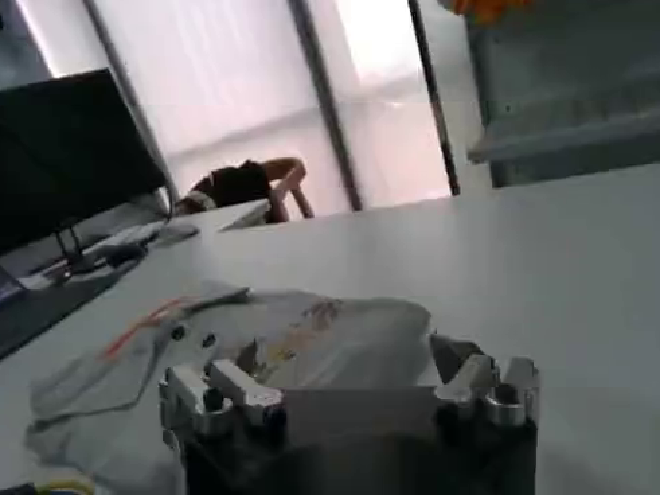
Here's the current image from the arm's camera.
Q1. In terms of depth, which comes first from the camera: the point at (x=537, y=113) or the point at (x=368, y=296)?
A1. The point at (x=368, y=296)

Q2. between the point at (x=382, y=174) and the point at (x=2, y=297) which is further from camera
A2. The point at (x=382, y=174)

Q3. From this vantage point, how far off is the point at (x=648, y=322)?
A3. 0.27 m

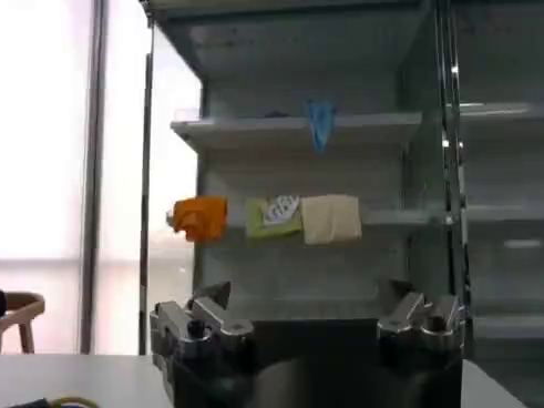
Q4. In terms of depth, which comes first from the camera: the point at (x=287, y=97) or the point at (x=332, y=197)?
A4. The point at (x=332, y=197)

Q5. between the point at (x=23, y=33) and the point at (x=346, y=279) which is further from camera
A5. The point at (x=23, y=33)

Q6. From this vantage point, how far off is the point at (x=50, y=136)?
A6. 2.14 m

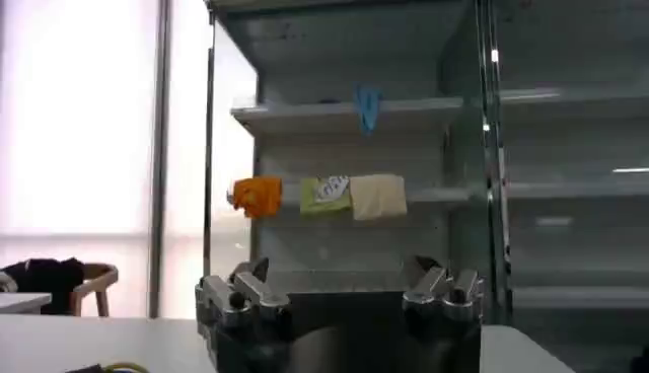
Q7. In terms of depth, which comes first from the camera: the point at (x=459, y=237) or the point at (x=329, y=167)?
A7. The point at (x=459, y=237)

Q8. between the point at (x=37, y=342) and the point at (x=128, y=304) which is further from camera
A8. The point at (x=128, y=304)

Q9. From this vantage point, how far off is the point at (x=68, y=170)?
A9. 2.11 m

